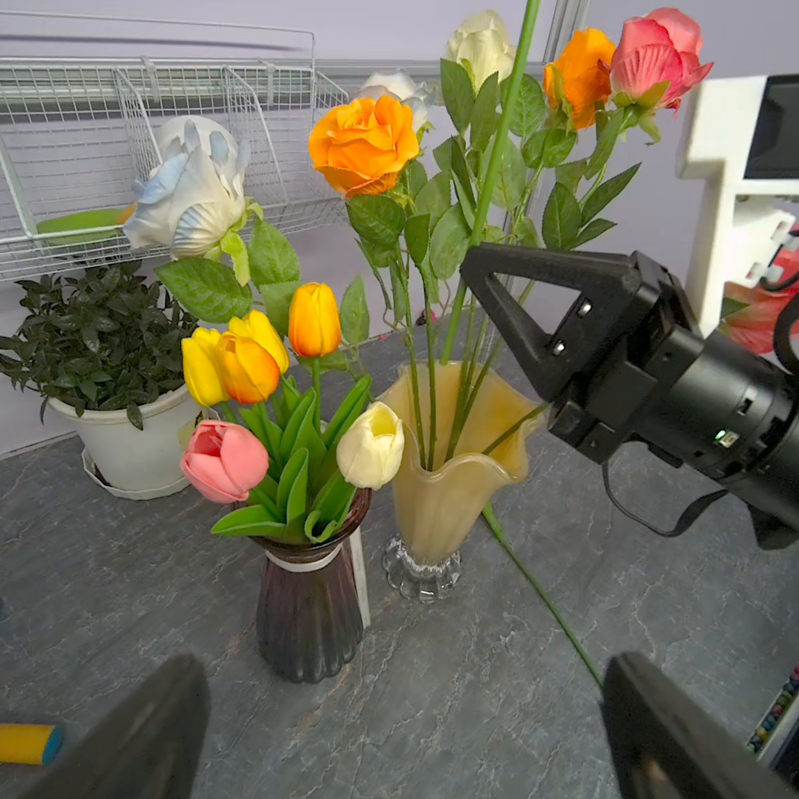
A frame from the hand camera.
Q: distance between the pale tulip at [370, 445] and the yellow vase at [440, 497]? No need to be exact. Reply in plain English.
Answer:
Best guess: 0.17 m.
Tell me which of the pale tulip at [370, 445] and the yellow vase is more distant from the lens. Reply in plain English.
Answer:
Probably the yellow vase.
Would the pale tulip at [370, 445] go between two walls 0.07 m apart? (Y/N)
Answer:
Y
